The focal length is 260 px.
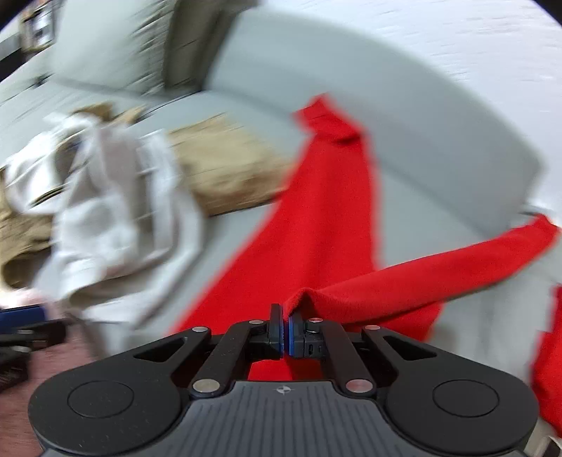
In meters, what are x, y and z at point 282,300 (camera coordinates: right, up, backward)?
(-0.005, -0.055, -0.254)

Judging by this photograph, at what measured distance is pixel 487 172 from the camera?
1.427 ft

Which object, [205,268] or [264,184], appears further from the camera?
[264,184]

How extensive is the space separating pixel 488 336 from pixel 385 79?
1.759 feet

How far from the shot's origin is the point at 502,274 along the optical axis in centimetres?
36.4

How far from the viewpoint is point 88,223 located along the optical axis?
189 mm

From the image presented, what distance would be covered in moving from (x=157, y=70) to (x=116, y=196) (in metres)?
0.526

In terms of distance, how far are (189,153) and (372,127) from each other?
396 millimetres

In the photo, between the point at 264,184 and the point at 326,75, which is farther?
the point at 326,75

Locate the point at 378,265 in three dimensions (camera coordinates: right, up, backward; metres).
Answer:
(0.123, -0.028, -0.339)

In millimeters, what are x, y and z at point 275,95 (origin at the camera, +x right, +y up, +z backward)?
(-30, 364, -562)

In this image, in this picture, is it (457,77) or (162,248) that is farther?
(457,77)

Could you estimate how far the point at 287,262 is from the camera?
29.0 centimetres

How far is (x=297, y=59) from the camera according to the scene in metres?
0.505

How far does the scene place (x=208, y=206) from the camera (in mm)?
320

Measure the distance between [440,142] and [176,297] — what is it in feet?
1.833

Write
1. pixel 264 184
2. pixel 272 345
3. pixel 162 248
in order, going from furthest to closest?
pixel 264 184 → pixel 162 248 → pixel 272 345

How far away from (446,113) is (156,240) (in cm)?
57.7

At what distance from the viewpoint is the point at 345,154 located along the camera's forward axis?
1.608ft

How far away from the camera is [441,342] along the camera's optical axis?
0.933ft

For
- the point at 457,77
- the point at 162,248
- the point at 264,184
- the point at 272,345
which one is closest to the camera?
the point at 272,345

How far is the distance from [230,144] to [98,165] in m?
0.225

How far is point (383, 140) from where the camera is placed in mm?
512
